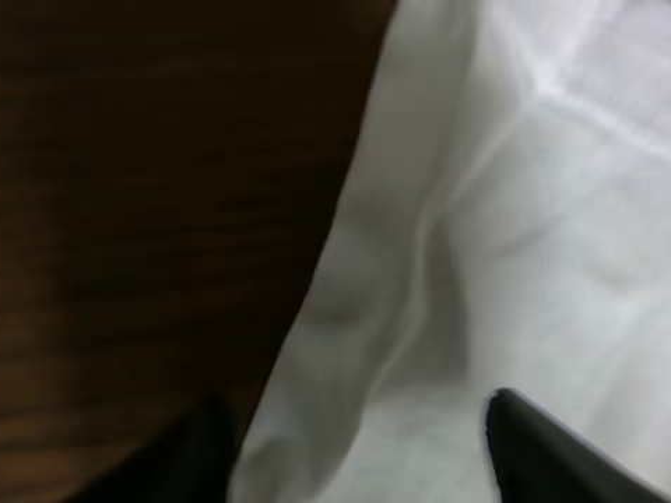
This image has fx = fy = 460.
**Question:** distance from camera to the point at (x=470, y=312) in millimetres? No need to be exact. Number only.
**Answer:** 104

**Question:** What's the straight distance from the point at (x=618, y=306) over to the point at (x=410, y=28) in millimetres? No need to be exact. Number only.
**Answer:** 83

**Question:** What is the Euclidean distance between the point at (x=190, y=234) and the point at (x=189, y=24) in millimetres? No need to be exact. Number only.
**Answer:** 43

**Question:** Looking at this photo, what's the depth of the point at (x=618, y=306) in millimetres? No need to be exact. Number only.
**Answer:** 108

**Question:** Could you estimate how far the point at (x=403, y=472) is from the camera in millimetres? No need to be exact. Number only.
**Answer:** 107

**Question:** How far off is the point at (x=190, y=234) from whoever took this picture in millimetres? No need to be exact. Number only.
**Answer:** 97

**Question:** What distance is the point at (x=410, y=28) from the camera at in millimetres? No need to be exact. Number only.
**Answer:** 97

